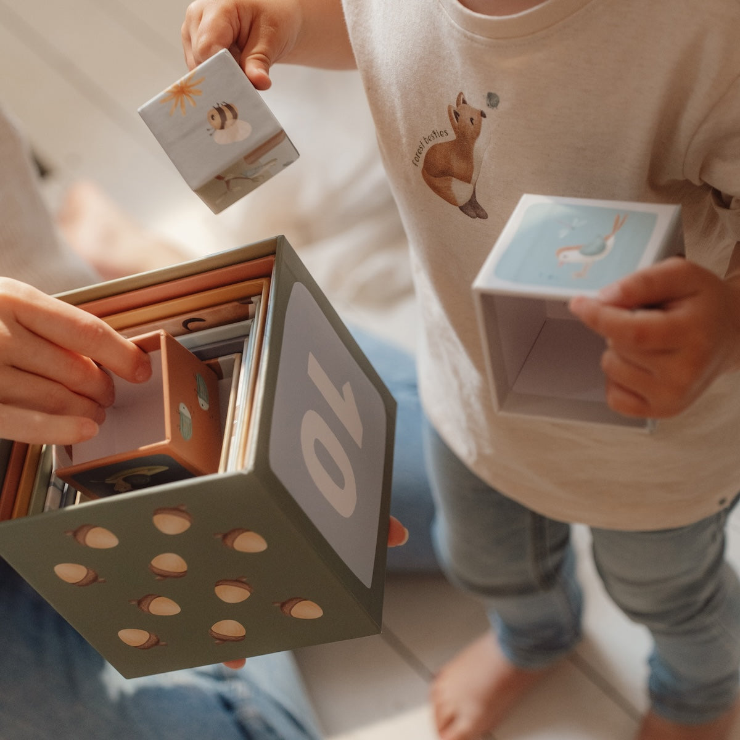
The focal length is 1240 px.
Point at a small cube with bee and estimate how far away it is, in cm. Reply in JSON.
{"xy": [218, 132], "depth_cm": 54.5}
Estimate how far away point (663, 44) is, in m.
0.501
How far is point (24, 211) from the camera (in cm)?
80.6
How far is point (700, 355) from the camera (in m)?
0.463
